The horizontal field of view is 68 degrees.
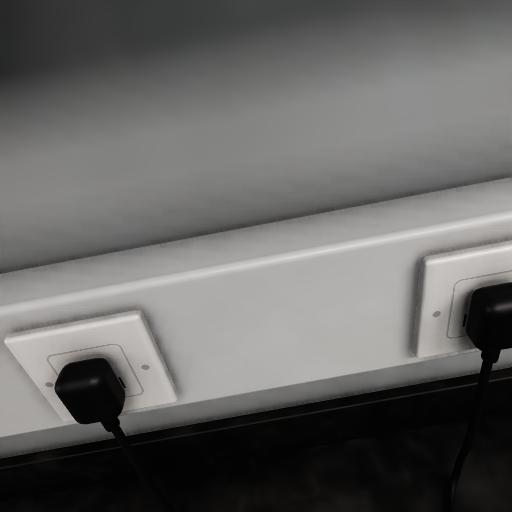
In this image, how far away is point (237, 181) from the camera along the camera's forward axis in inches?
9.75

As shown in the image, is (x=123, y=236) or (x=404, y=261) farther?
(x=123, y=236)

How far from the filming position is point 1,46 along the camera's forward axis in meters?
0.20

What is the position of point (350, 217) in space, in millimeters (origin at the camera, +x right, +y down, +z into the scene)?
(62, -25, 248)

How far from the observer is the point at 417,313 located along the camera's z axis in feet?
0.82

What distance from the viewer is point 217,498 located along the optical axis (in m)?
0.37

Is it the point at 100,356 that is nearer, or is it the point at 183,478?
the point at 100,356

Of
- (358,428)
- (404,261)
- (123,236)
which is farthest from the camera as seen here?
(358,428)

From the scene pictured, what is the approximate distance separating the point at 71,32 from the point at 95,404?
0.688ft

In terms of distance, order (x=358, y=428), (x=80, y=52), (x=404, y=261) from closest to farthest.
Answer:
(x=80, y=52) → (x=404, y=261) → (x=358, y=428)

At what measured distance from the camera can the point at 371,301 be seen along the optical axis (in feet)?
0.81

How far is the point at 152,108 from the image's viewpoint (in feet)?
0.72

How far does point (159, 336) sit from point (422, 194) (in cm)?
20.2

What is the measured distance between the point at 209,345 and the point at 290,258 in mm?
85

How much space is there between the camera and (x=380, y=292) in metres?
0.24

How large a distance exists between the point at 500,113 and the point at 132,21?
0.739 ft

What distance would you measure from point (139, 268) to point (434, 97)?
8.30 inches

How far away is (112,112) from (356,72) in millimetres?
144

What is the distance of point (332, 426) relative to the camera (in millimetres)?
381

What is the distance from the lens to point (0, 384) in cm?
26.0

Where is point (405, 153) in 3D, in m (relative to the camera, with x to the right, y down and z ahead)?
(0.098, -0.067, 0.247)

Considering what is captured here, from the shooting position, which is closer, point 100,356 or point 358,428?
point 100,356

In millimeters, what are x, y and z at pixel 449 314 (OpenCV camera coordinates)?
(127, 38, 246)
